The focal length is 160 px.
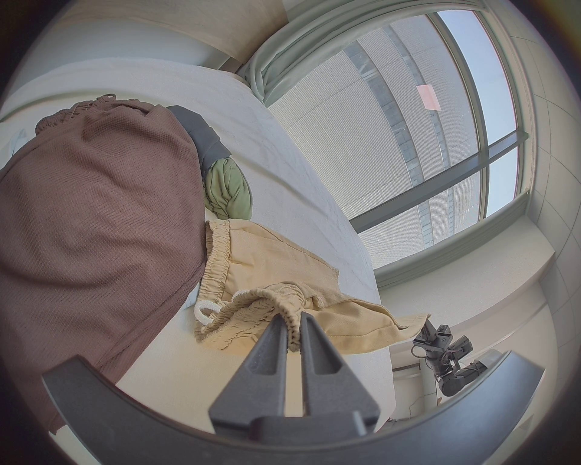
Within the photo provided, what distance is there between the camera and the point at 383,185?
125.1cm

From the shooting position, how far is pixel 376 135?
38.77 inches

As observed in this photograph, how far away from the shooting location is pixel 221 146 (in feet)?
0.829

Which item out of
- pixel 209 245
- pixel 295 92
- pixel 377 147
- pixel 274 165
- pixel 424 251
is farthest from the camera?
pixel 424 251

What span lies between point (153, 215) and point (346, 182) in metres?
1.397

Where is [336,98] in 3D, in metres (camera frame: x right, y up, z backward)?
(0.321, 0.930, -0.852)

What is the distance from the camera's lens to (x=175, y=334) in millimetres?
128

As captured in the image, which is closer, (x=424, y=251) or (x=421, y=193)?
(x=421, y=193)

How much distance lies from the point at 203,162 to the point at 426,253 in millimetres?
2107

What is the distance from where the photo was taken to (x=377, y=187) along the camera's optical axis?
4.201 ft

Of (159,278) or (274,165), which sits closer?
(159,278)

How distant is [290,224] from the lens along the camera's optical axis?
43.1 centimetres

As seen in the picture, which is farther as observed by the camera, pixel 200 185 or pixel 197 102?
pixel 197 102

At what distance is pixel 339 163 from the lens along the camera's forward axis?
119.4cm

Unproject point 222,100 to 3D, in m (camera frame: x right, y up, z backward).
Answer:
(-0.231, 0.453, -0.414)

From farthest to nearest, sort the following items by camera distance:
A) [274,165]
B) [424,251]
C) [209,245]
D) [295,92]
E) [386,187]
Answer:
[424,251], [386,187], [295,92], [274,165], [209,245]

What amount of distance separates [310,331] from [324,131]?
128.3 centimetres

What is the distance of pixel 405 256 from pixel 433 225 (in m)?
0.519

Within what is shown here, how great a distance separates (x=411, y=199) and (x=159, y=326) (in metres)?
1.708

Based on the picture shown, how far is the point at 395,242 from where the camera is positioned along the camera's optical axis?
5.159 ft

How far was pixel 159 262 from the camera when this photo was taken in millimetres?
123

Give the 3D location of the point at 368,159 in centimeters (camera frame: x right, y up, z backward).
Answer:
(63.7, 59.4, -112.9)

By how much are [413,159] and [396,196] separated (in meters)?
0.380
